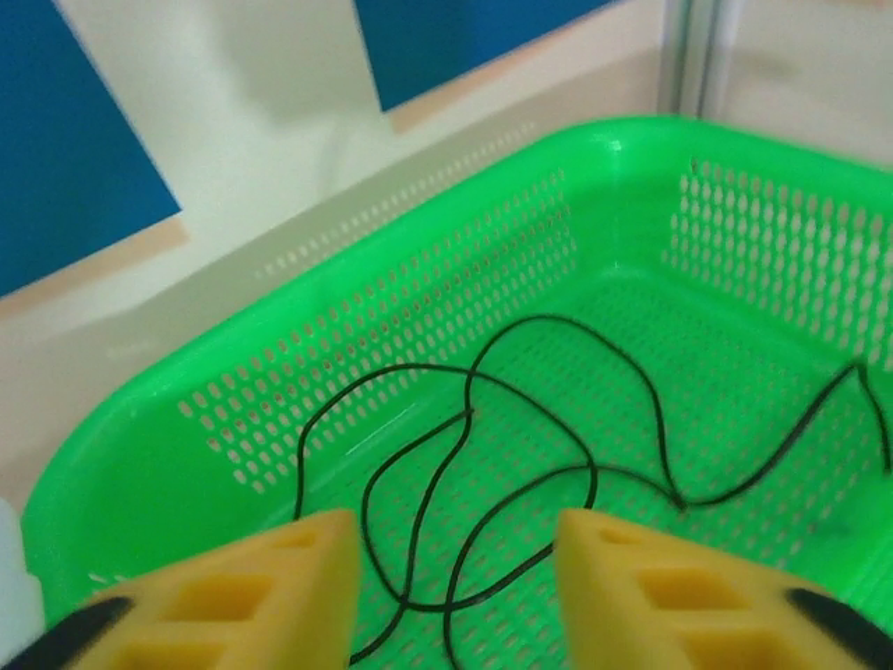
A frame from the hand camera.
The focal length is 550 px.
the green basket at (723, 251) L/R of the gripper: Right.
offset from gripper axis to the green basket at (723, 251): Right: 16 centimetres and down: 2 centimetres.
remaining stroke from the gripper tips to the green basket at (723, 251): 24 centimetres.
